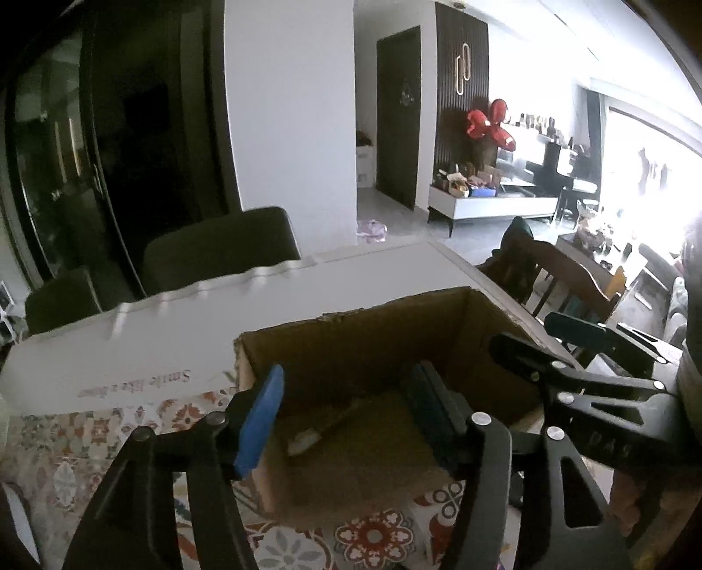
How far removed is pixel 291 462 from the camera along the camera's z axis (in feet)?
0.824

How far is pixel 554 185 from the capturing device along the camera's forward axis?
254.5 cm

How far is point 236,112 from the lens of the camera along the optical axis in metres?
0.896

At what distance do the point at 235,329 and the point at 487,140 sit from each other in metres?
2.730

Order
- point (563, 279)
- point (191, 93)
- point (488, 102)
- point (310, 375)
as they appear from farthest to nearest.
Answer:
point (488, 102)
point (191, 93)
point (563, 279)
point (310, 375)

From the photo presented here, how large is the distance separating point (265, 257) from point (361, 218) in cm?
222.9

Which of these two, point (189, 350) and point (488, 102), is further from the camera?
point (488, 102)

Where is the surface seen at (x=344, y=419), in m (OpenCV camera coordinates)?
(-0.004, 0.142, 0.293)

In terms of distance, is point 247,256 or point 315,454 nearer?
point 315,454

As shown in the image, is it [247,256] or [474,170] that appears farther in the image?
[474,170]

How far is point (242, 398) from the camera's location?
90 mm

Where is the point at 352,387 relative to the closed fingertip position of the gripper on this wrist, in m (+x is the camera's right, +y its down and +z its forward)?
(0.006, 0.066, 0.162)

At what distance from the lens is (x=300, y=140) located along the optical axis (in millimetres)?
1091

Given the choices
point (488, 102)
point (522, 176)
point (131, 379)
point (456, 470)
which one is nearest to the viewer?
point (456, 470)

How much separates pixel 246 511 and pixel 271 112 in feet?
4.312

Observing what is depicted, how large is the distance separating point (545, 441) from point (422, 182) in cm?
281.2

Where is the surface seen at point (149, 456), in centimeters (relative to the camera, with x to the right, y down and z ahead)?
(-5.7, 4.6, 5.2)

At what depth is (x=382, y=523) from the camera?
20.1 centimetres

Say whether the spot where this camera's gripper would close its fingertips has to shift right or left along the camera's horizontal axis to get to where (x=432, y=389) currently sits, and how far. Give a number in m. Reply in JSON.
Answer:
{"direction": "right", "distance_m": 0.031}

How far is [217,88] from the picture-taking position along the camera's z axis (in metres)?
0.786

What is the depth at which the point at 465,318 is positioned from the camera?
27.3cm

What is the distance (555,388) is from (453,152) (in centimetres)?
271.9

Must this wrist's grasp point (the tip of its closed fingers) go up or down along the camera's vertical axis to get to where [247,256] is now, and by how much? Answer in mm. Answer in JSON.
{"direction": "up", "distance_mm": 129}

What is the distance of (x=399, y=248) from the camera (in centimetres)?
62.3

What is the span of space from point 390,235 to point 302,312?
2.024 meters

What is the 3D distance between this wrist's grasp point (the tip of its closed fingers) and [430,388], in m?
0.049

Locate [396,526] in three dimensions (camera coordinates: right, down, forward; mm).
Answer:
(50, 231, 197)
